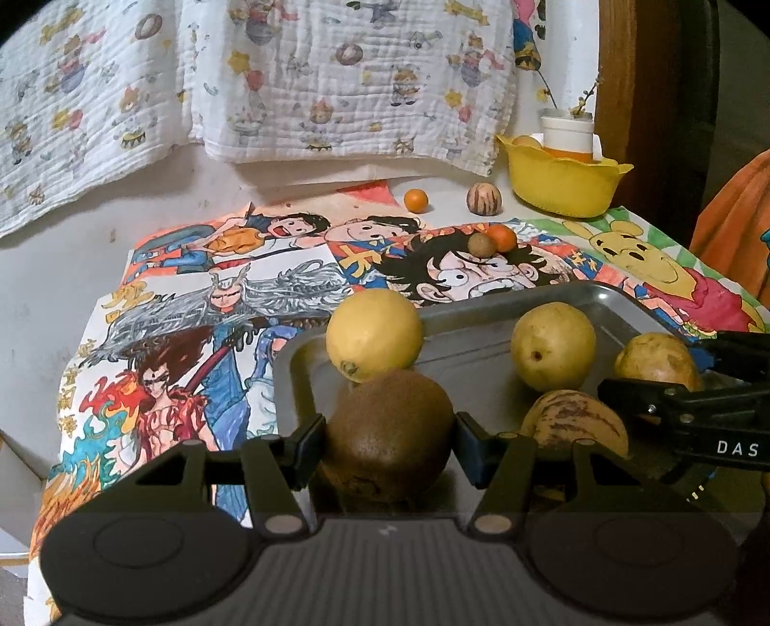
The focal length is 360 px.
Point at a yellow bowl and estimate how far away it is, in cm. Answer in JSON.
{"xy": [571, 188], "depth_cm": 42.2}
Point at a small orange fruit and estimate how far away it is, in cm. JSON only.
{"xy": [504, 238], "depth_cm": 35.2}
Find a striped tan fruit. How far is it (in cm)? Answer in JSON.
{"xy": [485, 201], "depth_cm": 44.7}
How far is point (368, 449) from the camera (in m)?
0.13
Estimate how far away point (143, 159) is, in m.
0.32
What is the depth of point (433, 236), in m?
0.39
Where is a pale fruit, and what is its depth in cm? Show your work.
Location: (375, 329)
Endpoints: (326, 347), (419, 318)
Apparent span = sqrt((419 - 326)^2 + (347 - 318)^2) = 97 px
True span ≈ 5.5 cm
Distance from the camera = focal length * true span / apparent span = 360 * 5.5 / 97 = 20.4 cm
